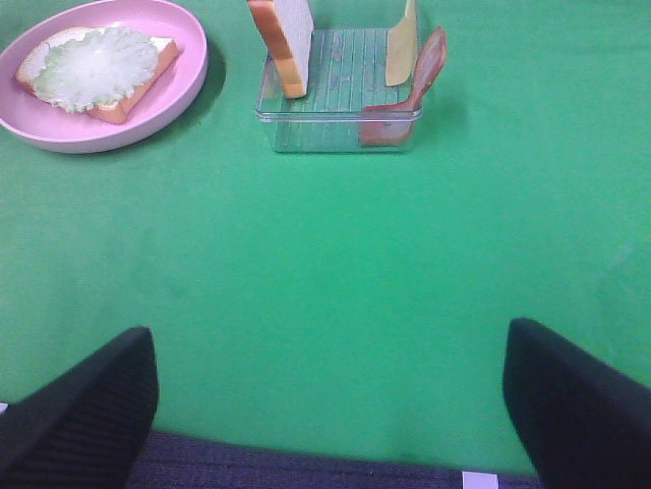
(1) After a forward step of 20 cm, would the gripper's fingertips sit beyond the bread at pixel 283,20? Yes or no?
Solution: No.
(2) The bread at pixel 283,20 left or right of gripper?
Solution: Left.
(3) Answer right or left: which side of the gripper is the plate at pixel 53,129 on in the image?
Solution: Left.
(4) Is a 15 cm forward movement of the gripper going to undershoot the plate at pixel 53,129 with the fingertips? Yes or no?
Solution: Yes.
